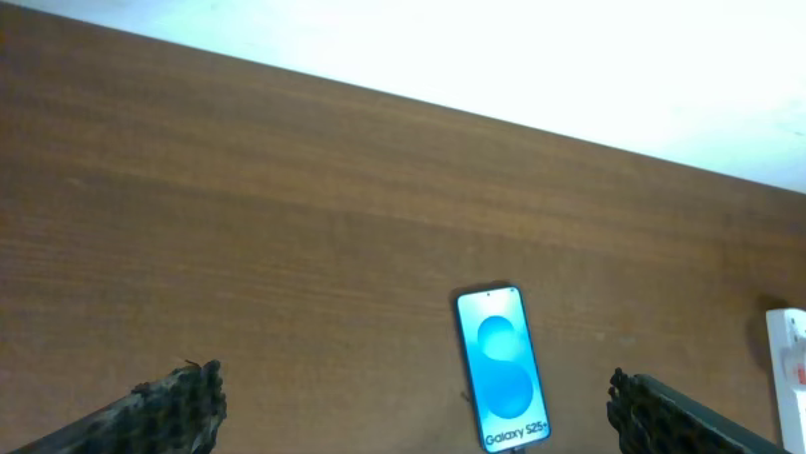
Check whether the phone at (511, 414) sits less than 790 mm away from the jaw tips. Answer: yep
